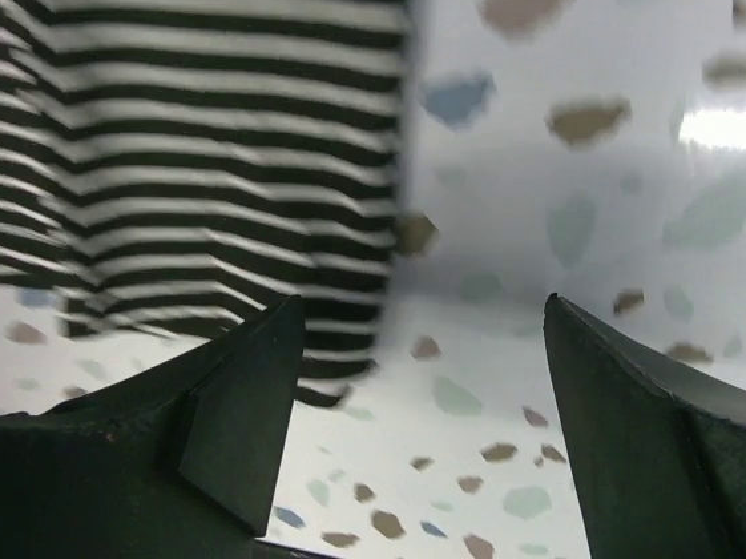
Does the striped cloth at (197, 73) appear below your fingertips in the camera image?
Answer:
No
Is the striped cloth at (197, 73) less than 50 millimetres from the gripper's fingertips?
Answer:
No
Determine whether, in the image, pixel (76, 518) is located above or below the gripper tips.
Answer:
Below
